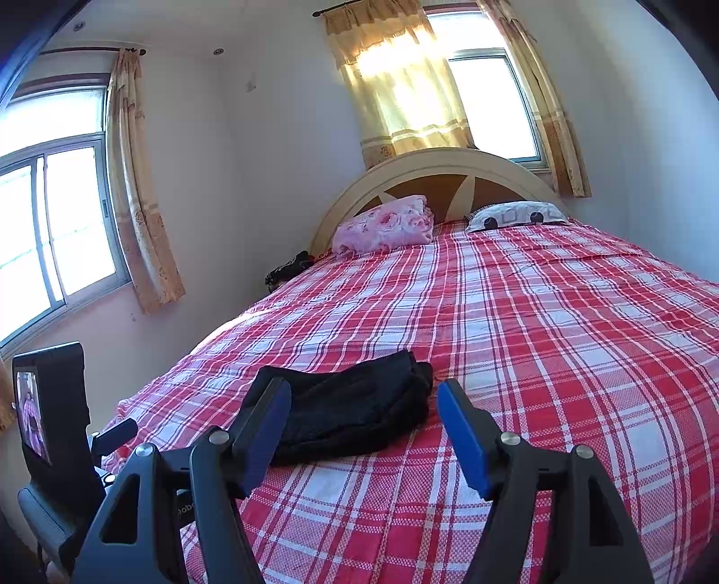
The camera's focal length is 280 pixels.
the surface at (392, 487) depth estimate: 19 cm
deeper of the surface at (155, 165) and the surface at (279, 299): The surface at (155, 165)
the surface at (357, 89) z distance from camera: 144 cm
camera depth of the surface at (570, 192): 126 cm
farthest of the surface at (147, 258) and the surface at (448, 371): The surface at (147, 258)
